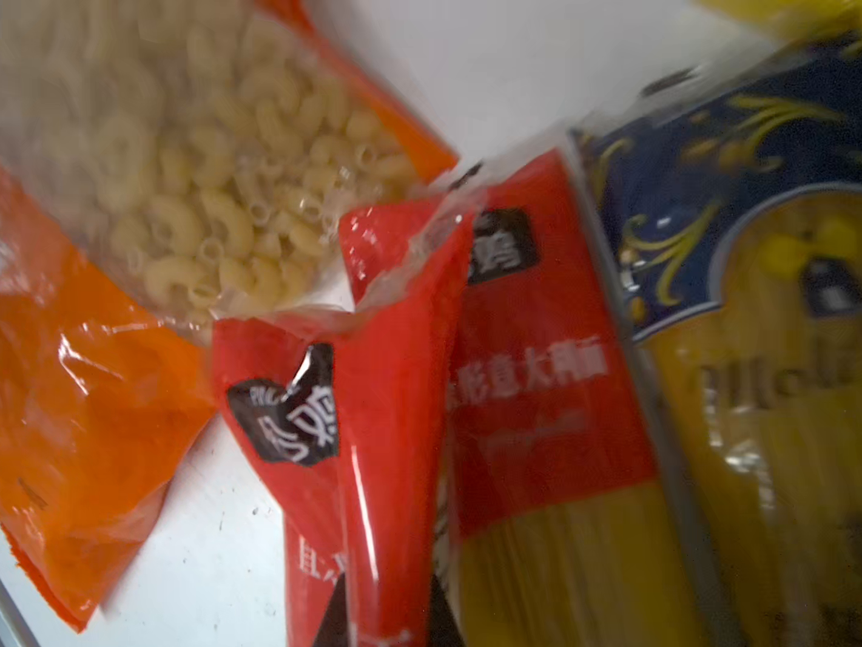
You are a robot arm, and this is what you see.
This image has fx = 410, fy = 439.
Laterally, the blue pack at (753,189) lies away from the gripper tips by 4.0 inches to the right.
Depth-wise, along the approach, the blue pack at (753,189) lies in front of the fingers by 2.2 inches.
Looking through the wrist camera, the vertical separation between the gripper's forward line and the blue pack at (753,189) is 3.0 inches up.
